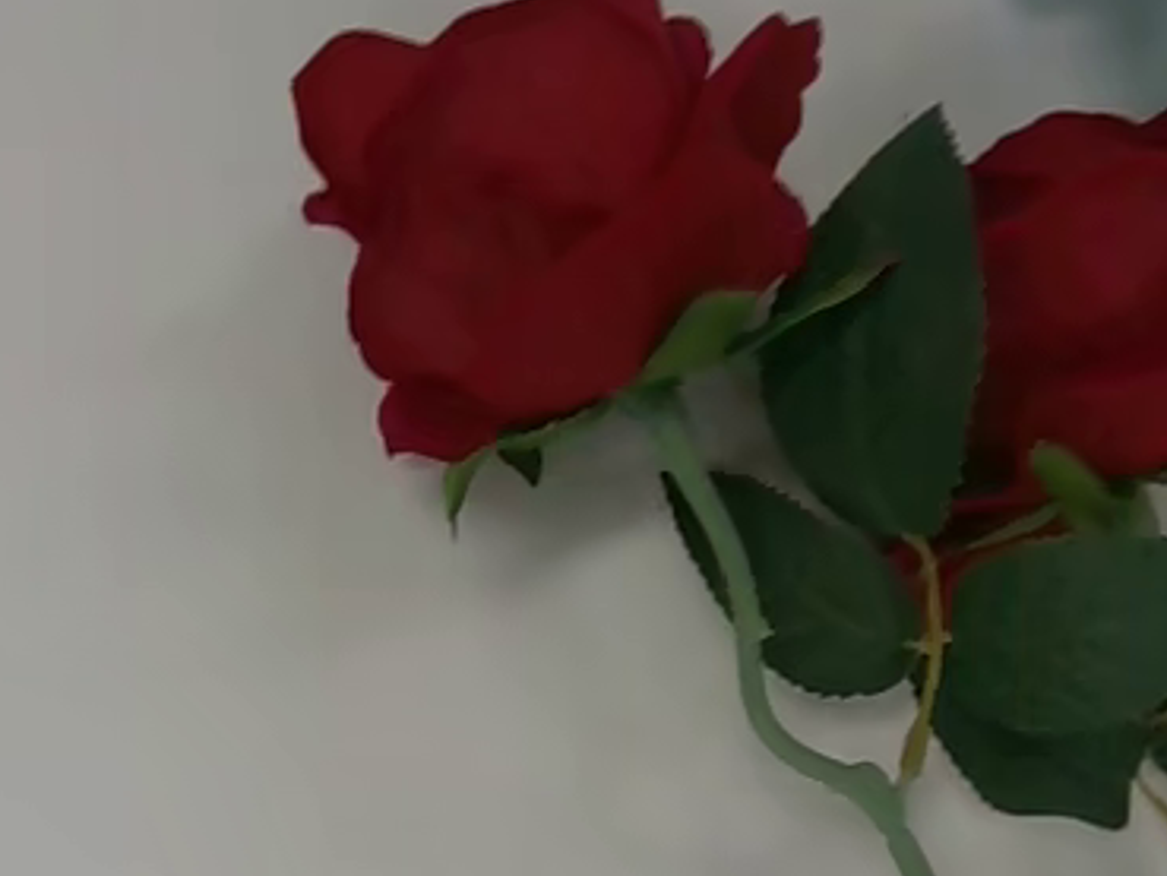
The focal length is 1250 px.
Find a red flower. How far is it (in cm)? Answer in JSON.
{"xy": [539, 203], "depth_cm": 17.2}
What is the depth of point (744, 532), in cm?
22.3
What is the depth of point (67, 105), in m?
0.217
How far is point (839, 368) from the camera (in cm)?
20.5
